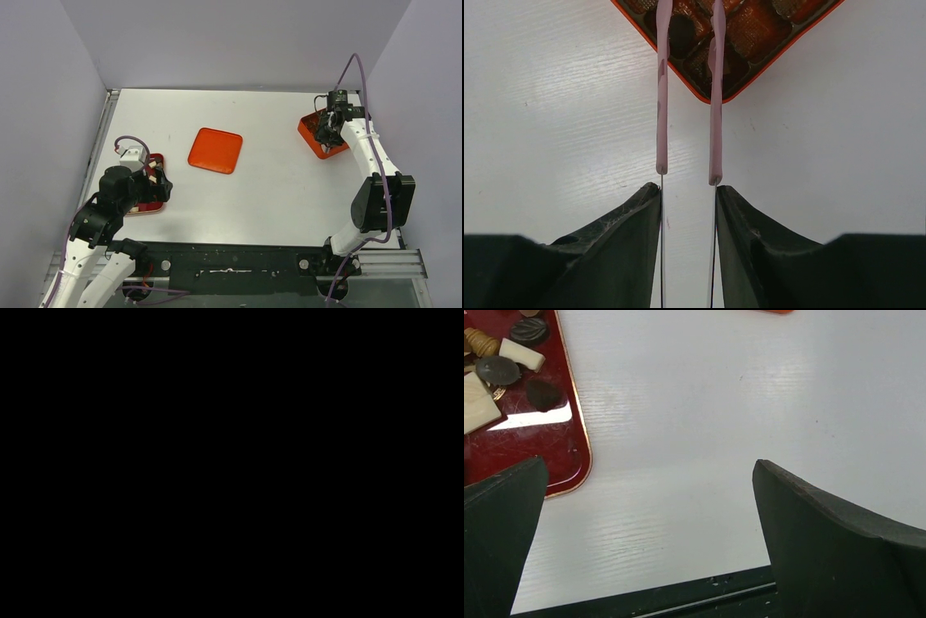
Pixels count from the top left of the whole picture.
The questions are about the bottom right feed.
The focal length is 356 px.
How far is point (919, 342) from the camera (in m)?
0.428
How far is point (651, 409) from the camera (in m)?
0.347
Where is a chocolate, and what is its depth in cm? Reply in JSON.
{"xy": [496, 370], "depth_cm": 29.8}
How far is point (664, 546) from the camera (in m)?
0.339
